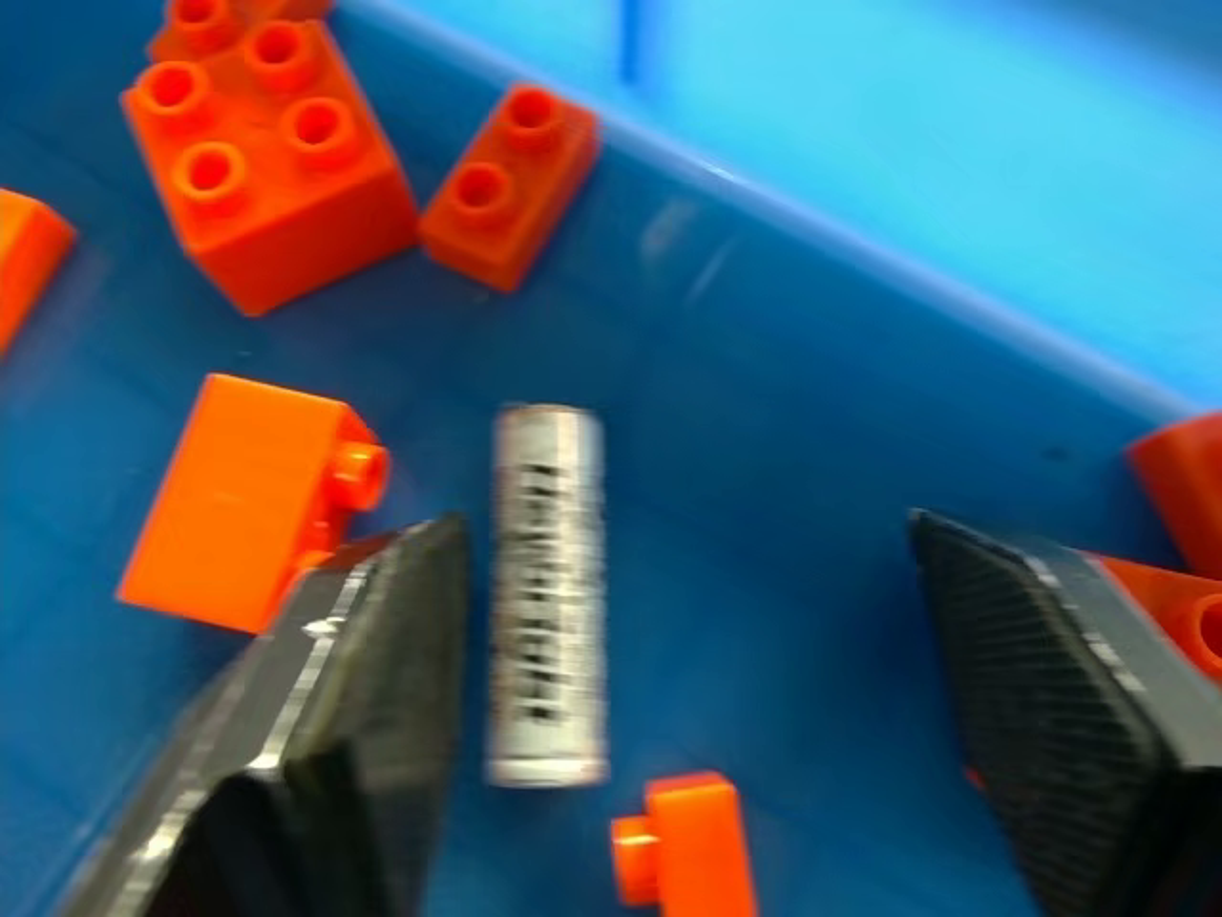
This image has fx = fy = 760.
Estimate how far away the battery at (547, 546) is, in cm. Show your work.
True size ≈ 4.8 cm
Edges: (547, 405), (547, 786)
Size in the image = 786 − 405 = 381 px
Depth = focal length × true size ÷ size in the image = 760 × 4.8 ÷ 381 = 9.6 cm
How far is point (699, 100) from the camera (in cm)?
12.2
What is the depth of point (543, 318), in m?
0.116
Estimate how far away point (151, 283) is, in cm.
11.9
